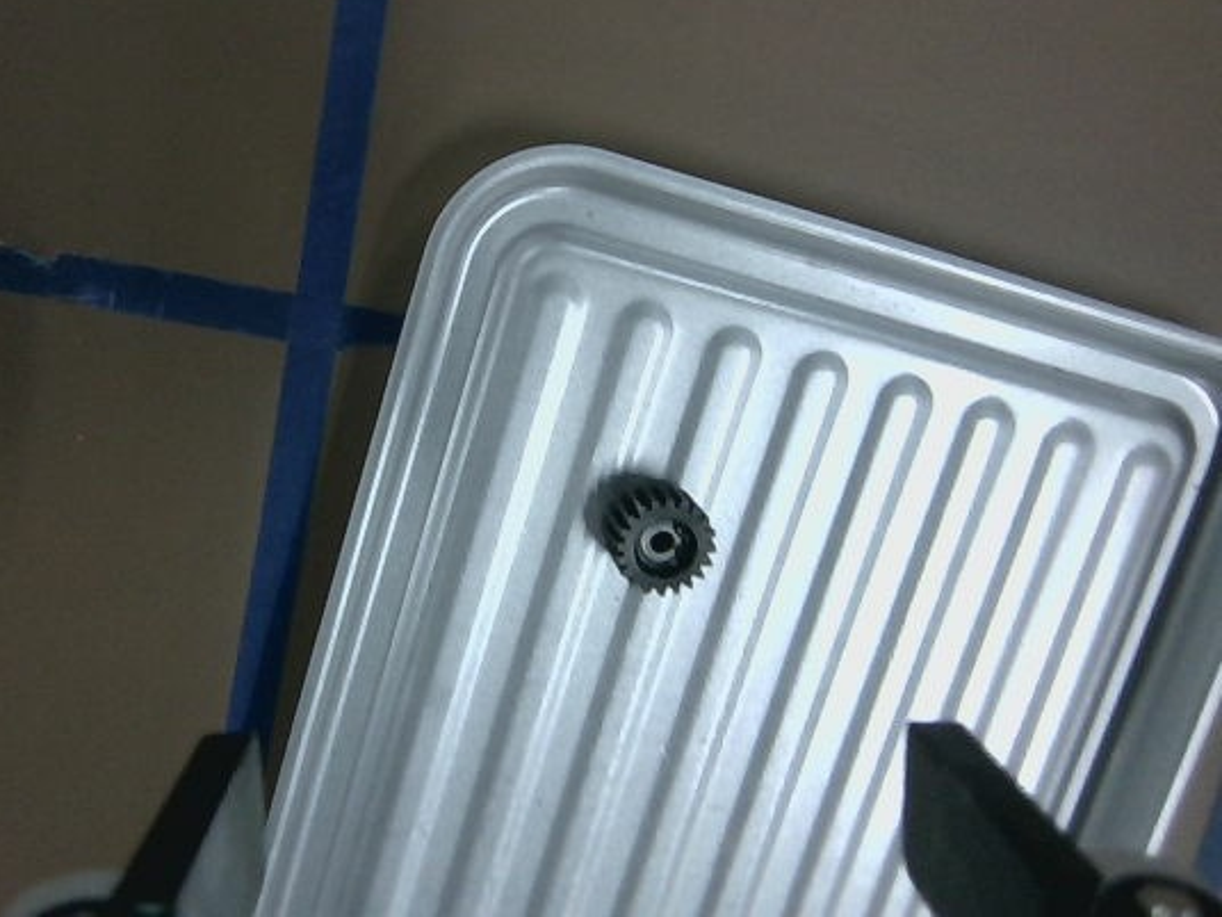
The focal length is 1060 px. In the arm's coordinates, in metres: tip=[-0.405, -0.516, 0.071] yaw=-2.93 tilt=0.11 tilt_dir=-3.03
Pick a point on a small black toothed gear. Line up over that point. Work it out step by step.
Small black toothed gear: at (657, 534)
Spot straight below the gripper: (518, 597)
Error right in the image ≈ 0.030 m
Error up in the image ≈ 0.014 m
Image right, in the arm's axes = (cos(yaw), sin(yaw)) = (cos(-2.93), sin(-2.93)) = (-0.978, -0.210)
Image up, in the arm's axes = (-sin(yaw), cos(yaw)) = (0.210, -0.978)
Move = error right · image right + error up · image up = 0.030 · (-0.978, -0.210) + 0.014 · (0.210, -0.978) = (-0.026, -0.020) m
Goal = tip + move = (-0.405, -0.516) + (-0.026, -0.020) = (-0.431, -0.536) m
Distance to move = √((-0.026)² + (-0.020)²) = 0.033 m
Lined up already (within 0.02 m)? 0.033 ≥ 0.02, so no
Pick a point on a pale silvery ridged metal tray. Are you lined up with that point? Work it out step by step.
Pale silvery ridged metal tray: at (944, 459)
Spot straight below the gripper: (518, 597)
Error right in the image ≈ 0.095 m
Error up in the image ≈ 0.027 m
Image right, in the arm's axes = (cos(yaw), sin(yaw)) = (cos(-2.93), sin(-2.93)) = (-0.978, -0.210)
Image up, in the arm's axes = (-sin(yaw), cos(yaw)) = (0.210, -0.978)
Move = error right · image right + error up · image up = 0.095 · (-0.978, -0.210) + 0.027 · (0.210, -0.978) = (-0.087, -0.046) m
Goal = tip + move = (-0.405, -0.516) + (-0.087, -0.046) = (-0.492, -0.562) m
Distance to move = √((-0.087)² + (-0.046)²) = 0.098 m
Lined up (within 0.02 m)? 0.098 ≥ 0.02, so no
